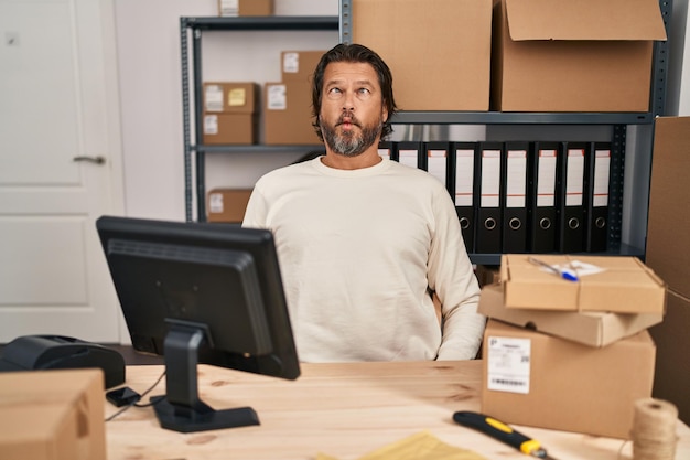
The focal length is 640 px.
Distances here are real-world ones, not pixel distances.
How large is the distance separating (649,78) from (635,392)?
52.6 inches

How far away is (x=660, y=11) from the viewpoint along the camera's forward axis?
1968 millimetres

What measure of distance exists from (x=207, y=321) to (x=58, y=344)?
1.09 ft

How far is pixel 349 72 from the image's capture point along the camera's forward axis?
6.14 feet

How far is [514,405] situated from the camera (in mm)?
1076

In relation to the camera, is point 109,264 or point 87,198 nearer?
point 109,264

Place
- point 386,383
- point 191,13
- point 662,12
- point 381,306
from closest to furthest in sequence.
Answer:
point 386,383, point 381,306, point 662,12, point 191,13

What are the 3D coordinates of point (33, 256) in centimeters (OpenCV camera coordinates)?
(-178, 15, 364)

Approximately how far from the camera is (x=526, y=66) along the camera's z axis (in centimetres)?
200

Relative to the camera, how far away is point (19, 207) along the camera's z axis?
11.8 ft

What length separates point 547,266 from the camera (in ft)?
3.66

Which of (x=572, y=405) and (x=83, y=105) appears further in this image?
(x=83, y=105)

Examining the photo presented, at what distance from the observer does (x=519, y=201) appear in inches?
83.5

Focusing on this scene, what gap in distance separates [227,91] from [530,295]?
2469mm

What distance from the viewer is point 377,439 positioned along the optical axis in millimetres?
1025

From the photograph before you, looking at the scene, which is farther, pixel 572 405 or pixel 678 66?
pixel 678 66

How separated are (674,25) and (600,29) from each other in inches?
13.5

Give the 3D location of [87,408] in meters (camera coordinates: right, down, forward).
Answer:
(-0.33, 0.23, 0.83)

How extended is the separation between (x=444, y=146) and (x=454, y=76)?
0.23m

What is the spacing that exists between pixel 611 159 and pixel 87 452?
1908 mm

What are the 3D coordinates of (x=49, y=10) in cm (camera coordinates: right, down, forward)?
(-162, -120, 348)

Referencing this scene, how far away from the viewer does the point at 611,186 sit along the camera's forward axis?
7.44 ft

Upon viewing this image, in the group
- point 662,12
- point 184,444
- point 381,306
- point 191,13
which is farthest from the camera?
point 191,13
